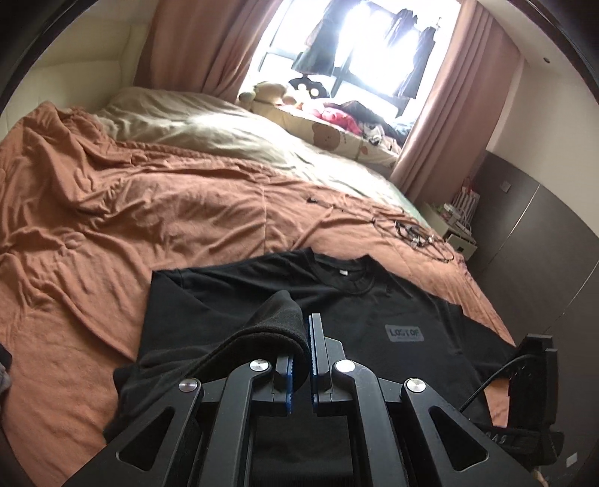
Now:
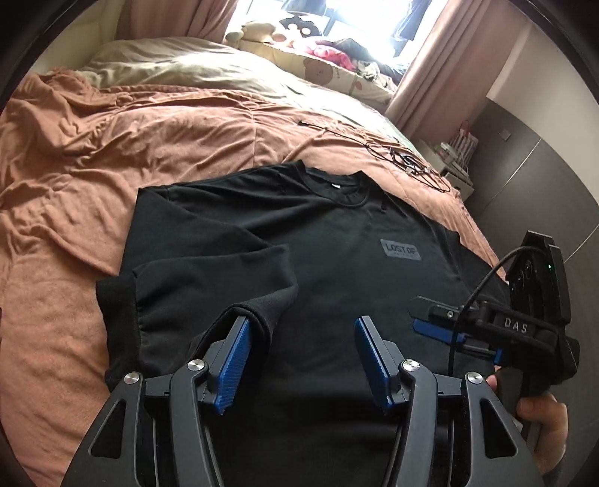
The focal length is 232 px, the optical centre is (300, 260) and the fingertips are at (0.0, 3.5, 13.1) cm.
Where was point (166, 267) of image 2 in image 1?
[184, 354]
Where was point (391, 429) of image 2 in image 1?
out of view
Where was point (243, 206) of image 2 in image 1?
[254, 298]
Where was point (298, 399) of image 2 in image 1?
[305, 478]
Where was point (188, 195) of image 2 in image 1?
[201, 284]
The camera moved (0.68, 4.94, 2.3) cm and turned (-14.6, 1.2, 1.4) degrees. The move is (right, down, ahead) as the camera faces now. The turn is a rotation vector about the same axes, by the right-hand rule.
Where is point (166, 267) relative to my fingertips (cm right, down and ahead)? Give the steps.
Same point in image 1: (184, 354)
Lens distortion: too large to triangulate
Estimated depth ≈ 20.2 cm
Right of the camera ≈ -13.4 cm
Down from the camera ≈ 0.7 cm
Offset = (right, down, depth) − fingertips = (-13.4, 0.7, 20.2) − (0.0, 3.5, 13.1) = (-13.4, -2.8, 7.1) cm
Between the fingers? no
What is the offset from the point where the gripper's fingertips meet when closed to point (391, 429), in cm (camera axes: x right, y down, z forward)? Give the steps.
Same point in image 1: out of view, so can't triangulate
Estimated depth ≈ 18.5 cm
Right of the camera ≈ 9.8 cm
Down from the camera ≈ 18.2 cm
Offset = (right, down, depth) − fingertips = (9.8, 18.2, 18.5) − (0.0, 3.5, 13.1) = (9.8, 14.7, 5.4) cm
Between the fingers? no
